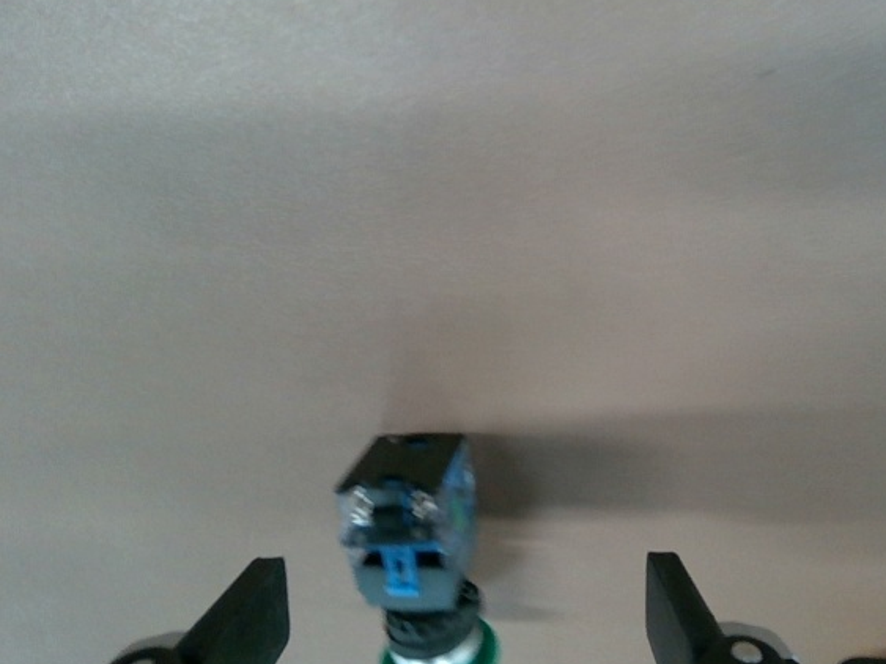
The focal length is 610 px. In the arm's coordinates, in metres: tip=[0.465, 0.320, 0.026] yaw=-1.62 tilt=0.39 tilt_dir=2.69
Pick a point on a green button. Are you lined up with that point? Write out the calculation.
Green button: pixel (411, 562)
Spot straight below the gripper: (471, 563)
Error right in the image ≈ -0.013 m
Error up in the image ≈ 0.009 m
Image right, in the arm's axes = (cos(yaw), sin(yaw)) = (cos(-1.62), sin(-1.62)) = (-0.049, -0.999)
Image up, in the arm's axes = (-sin(yaw), cos(yaw)) = (0.999, -0.049)
Move = error right × image right + error up × image up = -0.013 × (-0.049, -0.999) + 0.009 × (0.999, -0.049) = (0.010, 0.013) m
Target = tip + move = (0.465, 0.320) + (0.010, 0.013) = (0.475, 0.333) m
Length of the move = √(0.010² + 0.013²) = 0.016 m
Lined up (within 0.02 m)? 0.016 < 0.02, so yes
